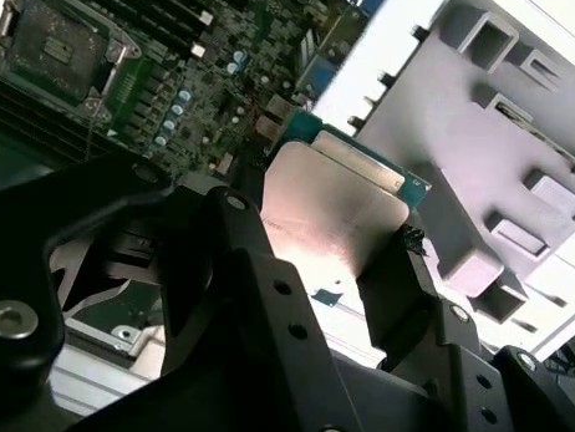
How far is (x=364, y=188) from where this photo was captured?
137mm

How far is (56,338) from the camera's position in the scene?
0.209 feet

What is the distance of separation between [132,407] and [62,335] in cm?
1.4

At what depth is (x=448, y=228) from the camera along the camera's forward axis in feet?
1.07

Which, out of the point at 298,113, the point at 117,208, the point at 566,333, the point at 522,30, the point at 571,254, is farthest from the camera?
the point at 566,333

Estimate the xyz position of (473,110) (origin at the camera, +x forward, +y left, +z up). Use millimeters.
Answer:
(389, -145, 82)

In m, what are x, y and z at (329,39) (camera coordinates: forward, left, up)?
(0.248, -0.021, 0.087)

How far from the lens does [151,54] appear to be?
357 millimetres

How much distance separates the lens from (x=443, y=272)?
0.982ft

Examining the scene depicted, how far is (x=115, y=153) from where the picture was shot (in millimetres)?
108

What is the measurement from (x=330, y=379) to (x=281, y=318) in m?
0.01

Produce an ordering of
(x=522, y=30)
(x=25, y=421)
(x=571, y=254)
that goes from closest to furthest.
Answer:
(x=25, y=421) → (x=522, y=30) → (x=571, y=254)

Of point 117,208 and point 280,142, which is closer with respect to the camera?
point 117,208

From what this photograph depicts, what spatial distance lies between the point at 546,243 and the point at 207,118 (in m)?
0.32

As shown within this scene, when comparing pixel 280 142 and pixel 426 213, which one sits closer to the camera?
pixel 280 142

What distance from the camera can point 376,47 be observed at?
0.21 meters

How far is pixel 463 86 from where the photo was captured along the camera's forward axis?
381 millimetres

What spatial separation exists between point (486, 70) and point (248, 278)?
1.025 feet

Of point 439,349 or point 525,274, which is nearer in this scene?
point 439,349

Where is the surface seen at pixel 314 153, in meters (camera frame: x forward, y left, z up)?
(0.133, -0.007, 0.016)

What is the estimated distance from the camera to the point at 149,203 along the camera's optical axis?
0.331 feet

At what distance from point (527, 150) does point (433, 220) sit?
0.12m
